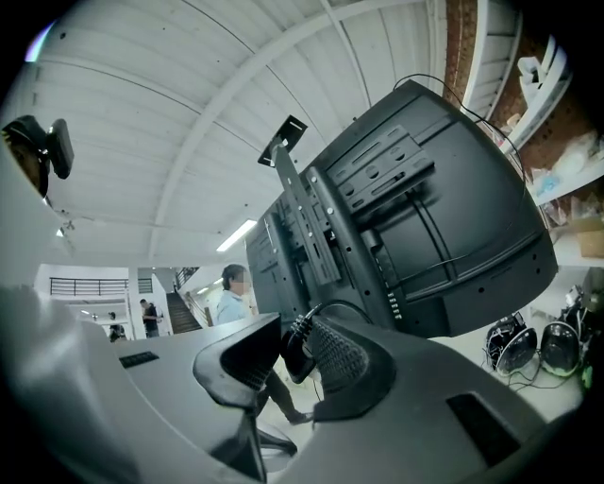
camera-to-pixel (293,197) distance (inches)	17.5
camera-to-pixel (251,186) distance (inches)	82.7
camera-to-pixel (352,216) distance (inches)	12.8
camera-to-pixel (262,113) distance (inches)	45.3
